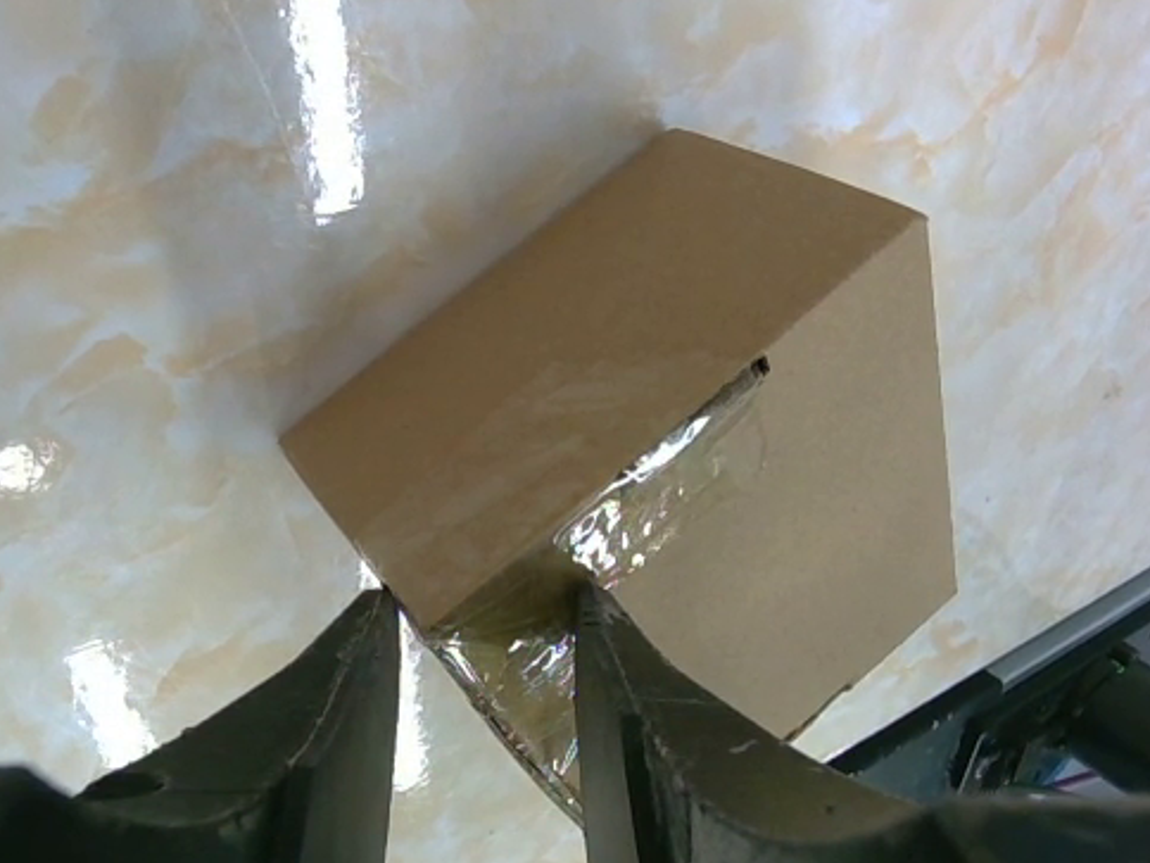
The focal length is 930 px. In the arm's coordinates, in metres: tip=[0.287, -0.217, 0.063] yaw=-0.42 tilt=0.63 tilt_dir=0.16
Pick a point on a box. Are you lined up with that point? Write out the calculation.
Box: pixel (656, 374)
Spot straight below the gripper: (483, 613)
Error right in the image ~ 0.032 m
Error up in the image ~ 0.035 m
Image right, in the arm's axes = (cos(yaw), sin(yaw)) = (cos(-0.42), sin(-0.42)) = (0.913, -0.408)
Image up, in the arm's axes = (-sin(yaw), cos(yaw)) = (0.408, 0.913)
Move = error right * image right + error up * image up = 0.032 * (0.913, -0.408) + 0.035 * (0.408, 0.913) = (0.043, 0.019) m
Goal = tip + move = (0.287, -0.217) + (0.043, 0.019) = (0.330, -0.198) m
Distance to move = sqrt(0.043**2 + 0.019**2) = 0.047 m
Lined up (within 0.02 m)? 0.047 >= 0.02, so no
